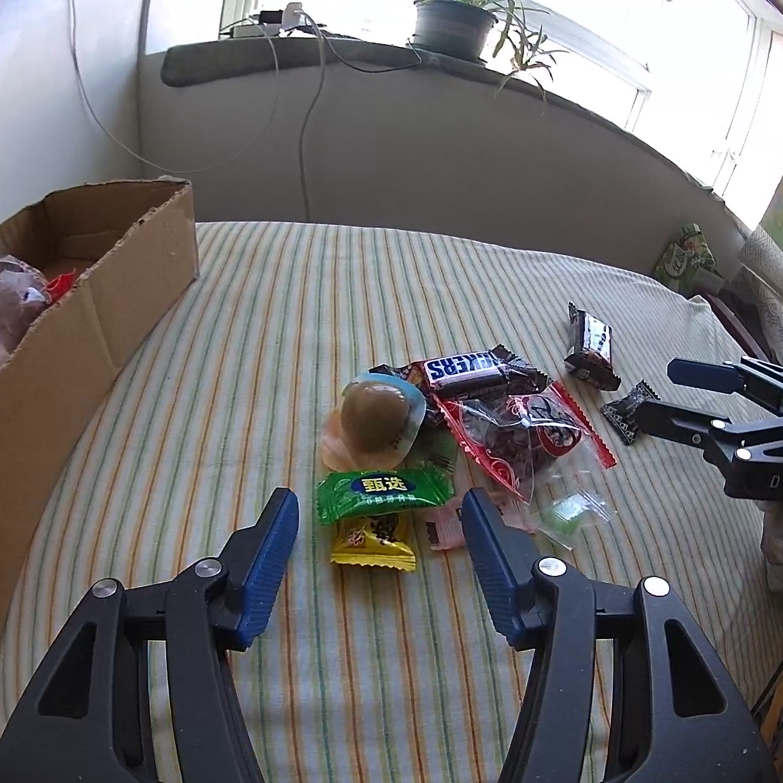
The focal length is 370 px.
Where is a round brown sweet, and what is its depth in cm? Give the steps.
Pixel: (373, 409)
Endpoints: (375, 380), (375, 453)
Size in pixels = 453 − 380 = 73 px
Physical size ≈ 2.8 cm
Depth = focal length × physical size / size in pixels = 370 × 2.8 / 73 = 14.2 cm
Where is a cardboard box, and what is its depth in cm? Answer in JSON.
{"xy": [128, 235], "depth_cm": 12.1}
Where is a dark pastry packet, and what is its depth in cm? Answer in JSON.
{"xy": [590, 338], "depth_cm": 20.6}
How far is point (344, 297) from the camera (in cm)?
21.3
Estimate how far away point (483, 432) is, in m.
0.138
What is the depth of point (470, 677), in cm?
9.6
